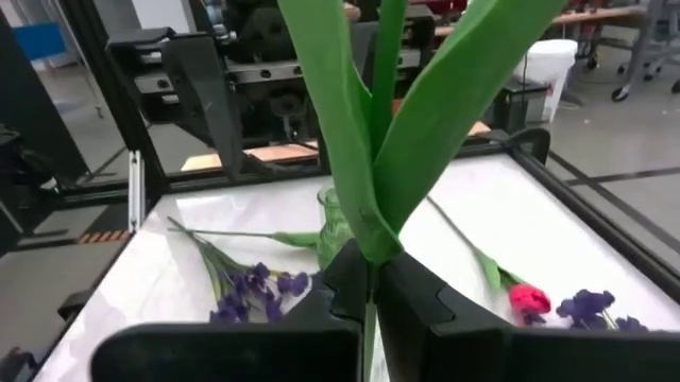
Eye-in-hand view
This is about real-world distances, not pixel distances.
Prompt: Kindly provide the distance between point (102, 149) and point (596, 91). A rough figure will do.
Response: 4839 millimetres

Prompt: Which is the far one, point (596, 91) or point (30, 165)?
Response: point (596, 91)

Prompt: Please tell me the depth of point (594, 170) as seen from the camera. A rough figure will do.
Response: 2166 millimetres

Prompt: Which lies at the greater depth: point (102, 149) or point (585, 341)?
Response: point (102, 149)

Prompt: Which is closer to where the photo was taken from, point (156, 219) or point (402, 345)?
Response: point (402, 345)

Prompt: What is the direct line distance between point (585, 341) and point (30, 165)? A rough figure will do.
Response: 871 millimetres

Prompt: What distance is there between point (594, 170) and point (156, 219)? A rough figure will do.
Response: 2491 millimetres

